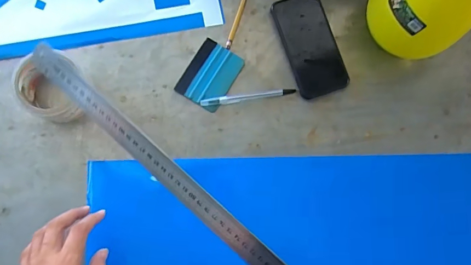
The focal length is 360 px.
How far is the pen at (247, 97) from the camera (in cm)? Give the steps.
Edges: (199, 103), (295, 92)
Real span parallel to the image plane ≈ 14.8 cm
Span in pixels = √((295 − 199)² + (103 − 92)²) = 97 px
Depth = focal length × real span ÷ span in pixels = 360 × 14.8 ÷ 97 = 54.9 cm
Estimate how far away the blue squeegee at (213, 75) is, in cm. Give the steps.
Edges: (228, 49), (193, 102)
Real span parallel to the image plane ≈ 9.8 cm
Span in pixels = √((228 − 193)² + (102 − 49)²) = 64 px
Depth = focal length × real span ÷ span in pixels = 360 × 9.8 ÷ 64 = 55.1 cm
